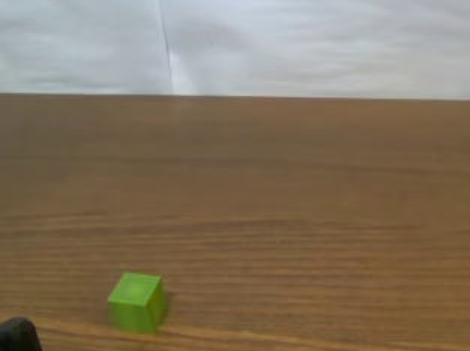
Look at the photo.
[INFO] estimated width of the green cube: 36 mm
